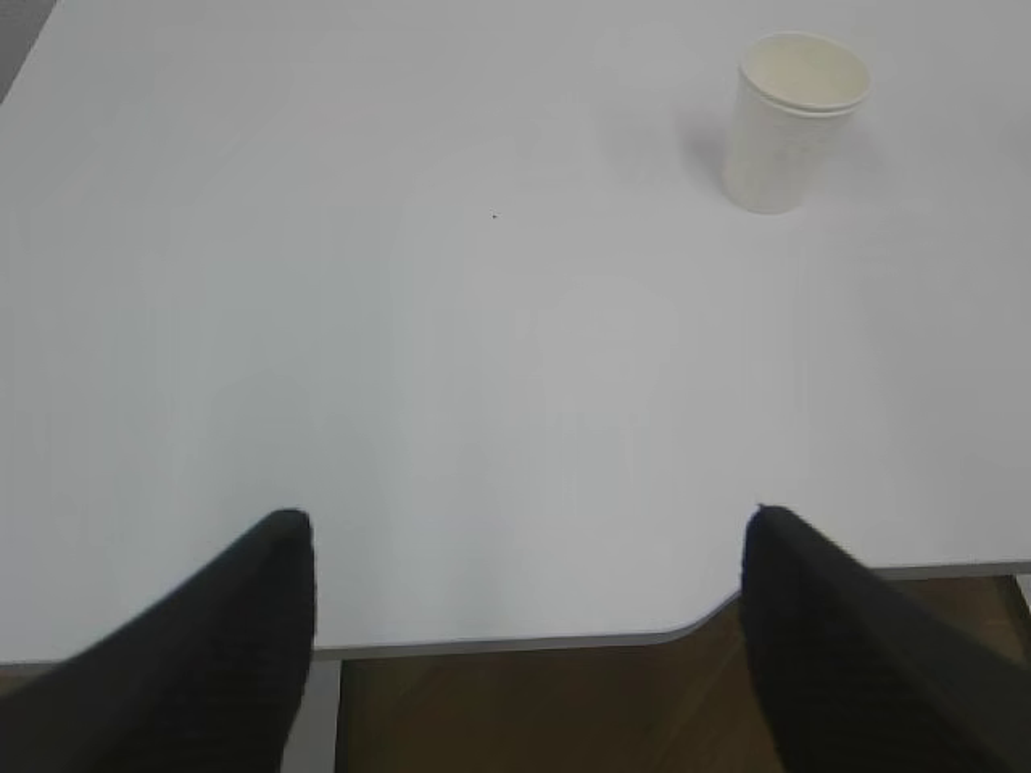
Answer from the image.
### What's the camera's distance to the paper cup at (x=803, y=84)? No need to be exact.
Its depth is about 47 centimetres.

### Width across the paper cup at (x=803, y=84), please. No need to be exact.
Best guess: 6 centimetres.

